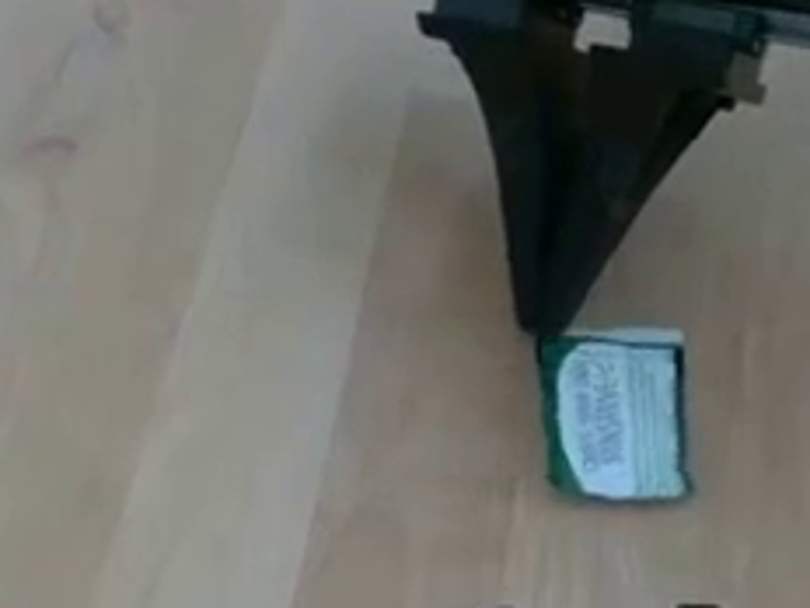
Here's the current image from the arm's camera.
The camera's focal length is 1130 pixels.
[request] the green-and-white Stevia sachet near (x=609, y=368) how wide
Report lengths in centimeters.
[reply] 3.3
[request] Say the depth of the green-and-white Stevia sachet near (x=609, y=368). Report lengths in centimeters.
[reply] 28.2
